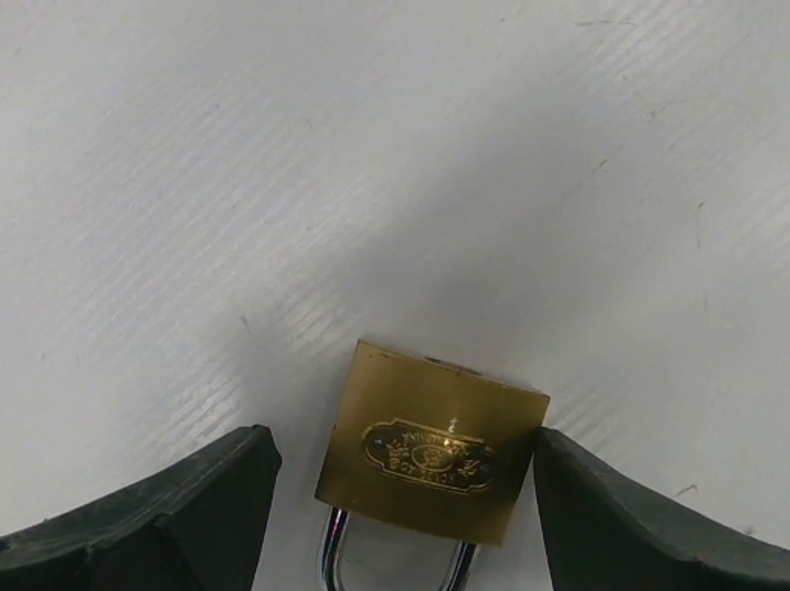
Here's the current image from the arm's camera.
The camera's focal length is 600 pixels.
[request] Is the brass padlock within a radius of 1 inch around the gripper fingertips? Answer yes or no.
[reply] yes
